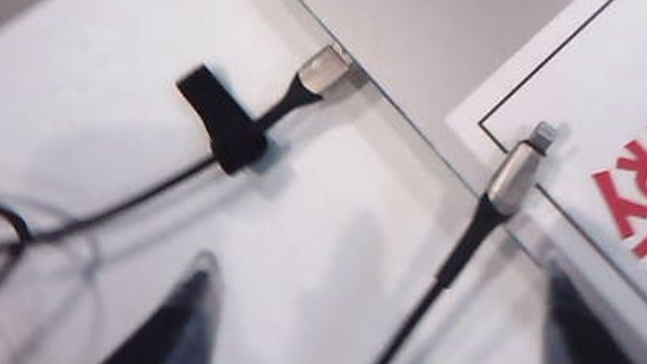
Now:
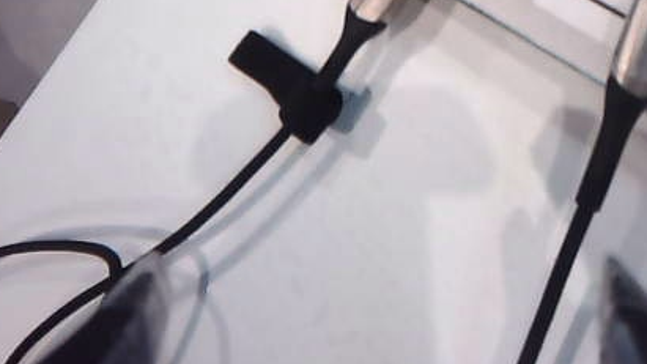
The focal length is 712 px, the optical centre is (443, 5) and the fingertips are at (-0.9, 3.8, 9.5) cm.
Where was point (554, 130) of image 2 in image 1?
[429, 219]
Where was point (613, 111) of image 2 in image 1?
[479, 218]
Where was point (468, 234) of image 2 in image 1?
[340, 281]
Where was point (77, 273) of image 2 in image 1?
out of view
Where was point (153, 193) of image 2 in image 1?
[66, 176]
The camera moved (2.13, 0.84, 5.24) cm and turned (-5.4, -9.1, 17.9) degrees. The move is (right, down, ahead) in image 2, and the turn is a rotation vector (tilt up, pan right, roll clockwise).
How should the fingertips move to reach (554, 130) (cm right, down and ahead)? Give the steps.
In image 1: (429, 219)
Lens distortion: small
Corrected for the turn = (429, 219) rotated by (5.4, 9.1, -17.9) degrees = (596, 128)
Shift in x = 596 − 554 = 42 px
Pixels from centre = 596 − 443 = 153 px
Depth = (focal length × move right − pixels from centre × move ahead) / shift = (712 × 2.13 − 153 × 5.24) / 42 = (1516.56 − 801.72) / 42 = 714.84 / 42 = 17.0 cm
Right of the camera = (x − centre x) × depth / focal length = (554 − 443) × 17.0 / 712 = 2.7 cm
Down from the camera = (y − centre y) × depth / focal length = (130 − 5) × 17.0 / 712 = 3.0 cm
Offset = (right, down, depth) − fingertips = (2.7, 3.0, 17.0) − (-0.9, 3.8, 9.5) = (3.6, -0.8, 7.5) cm
Would the fingertips close on that exact spot? no
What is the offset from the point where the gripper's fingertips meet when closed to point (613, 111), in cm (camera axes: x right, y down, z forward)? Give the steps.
In image 1: (479, 218)
Lens distortion: small
Corrected for the turn = (479, 218) rotated by (5.4, 9.1, -17.9) degrees = (645, 114)
Shift in x = 645 − 613 = 32 px
Pixels from centre = 645 − 443 = 202 px
Depth = (focal length × move right − pixels from centre × move ahead) / shift = (712 × 2.13 − 202 × 5.24) / 32 = (1516.56 − 1058.48) / 32 = 458.08 / 32 = 14.3 cm
Right of the camera = (x − centre x) × depth / focal length = (613 − 443) × 14.3 / 712 = 3.4 cm
Down from the camera = (y − centre y) × depth / focal length = (111 − 5) × 14.3 / 712 = 2.1 cm
Offset = (right, down, depth) − fingertips = (3.4, 2.1, 14.3) − (-0.9, 3.8, 9.5) = (4.3, -1.7, 4.8) cm
Would the fingertips close on that exact spot? no
